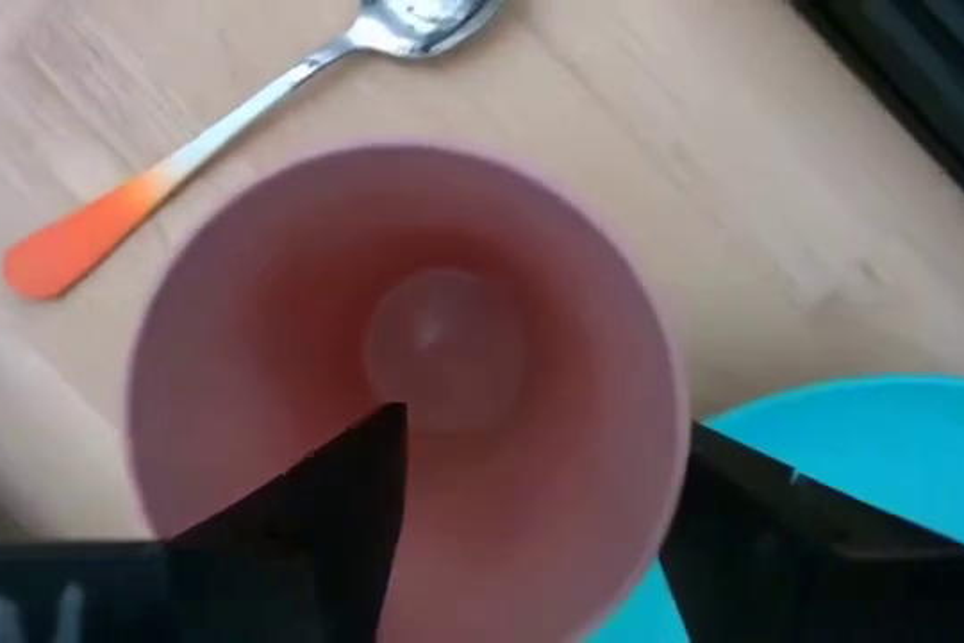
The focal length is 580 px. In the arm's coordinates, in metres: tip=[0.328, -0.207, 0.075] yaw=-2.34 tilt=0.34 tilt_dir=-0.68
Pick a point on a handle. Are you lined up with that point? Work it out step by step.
Handle: pixel (50, 259)
Spot straight below the gripper: (501, 381)
Gap right in the image ≈ -0.143 m
Gap up in the image ≈ 0.038 m
Image right, in the arm's axes = (cos(yaw), sin(yaw)) = (cos(-2.34), sin(-2.34)) = (-0.696, -0.718)
Image up, in the arm's axes = (-sin(yaw), cos(yaw)) = (0.718, -0.696)
Move = gap right × image right + gap up × image up = -0.143 × (-0.696, -0.718) + 0.038 × (0.718, -0.696) = (0.127, 0.076) m
New position = tip + move = (0.328, -0.207) + (0.127, 0.076) = (0.455, -0.131) m
Distance to move = √(0.127² + 0.076²) = 0.148 m
Lined up (within 0.02 m)? 0.148 ≥ 0.02, so no
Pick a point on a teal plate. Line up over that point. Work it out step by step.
Teal plate: pixel (911, 440)
Spot straight below the gripper: (501, 381)
Gap right in the image ≈ 0.133 m
Gap up in the image ≈ -0.020 m
Image right, in the arm's axes = (cos(yaw), sin(yaw)) = (cos(-2.34), sin(-2.34)) = (-0.696, -0.718)
Image up, in the arm's axes = (-sin(yaw), cos(yaw)) = (0.718, -0.696)
Move = gap right × image right + gap up × image up = 0.133 × (-0.696, -0.718) + (-0.020) × (0.718, -0.696) = (-0.107, -0.082) m
New position = tip + move = (0.328, -0.207) + (-0.107, -0.082) = (0.221, -0.289) m
Distance to move = √((-0.107)² + (-0.082)²) = 0.135 m
Already lined up (within 0.02 m)? 0.135 ≥ 0.02, so no
